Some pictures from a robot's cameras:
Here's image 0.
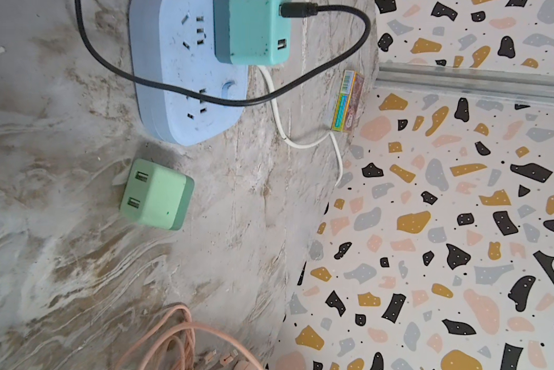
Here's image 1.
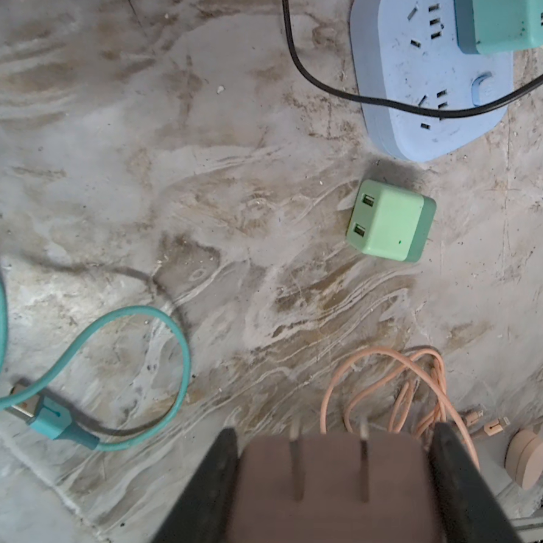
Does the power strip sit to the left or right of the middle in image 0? left
